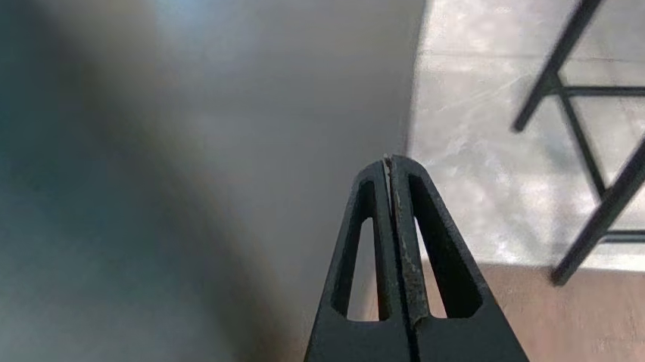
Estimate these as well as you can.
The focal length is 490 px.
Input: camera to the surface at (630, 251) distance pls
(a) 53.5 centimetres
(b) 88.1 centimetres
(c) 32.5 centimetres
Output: b
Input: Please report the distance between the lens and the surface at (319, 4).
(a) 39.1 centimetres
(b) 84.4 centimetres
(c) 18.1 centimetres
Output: a
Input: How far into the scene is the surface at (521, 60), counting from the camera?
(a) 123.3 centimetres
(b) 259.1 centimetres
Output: a
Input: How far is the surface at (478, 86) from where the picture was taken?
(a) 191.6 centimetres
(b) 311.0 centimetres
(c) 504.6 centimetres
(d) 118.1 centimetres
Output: d
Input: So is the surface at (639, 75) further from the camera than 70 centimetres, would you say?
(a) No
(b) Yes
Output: b
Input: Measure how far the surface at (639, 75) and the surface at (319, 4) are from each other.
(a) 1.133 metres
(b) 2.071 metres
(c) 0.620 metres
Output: a
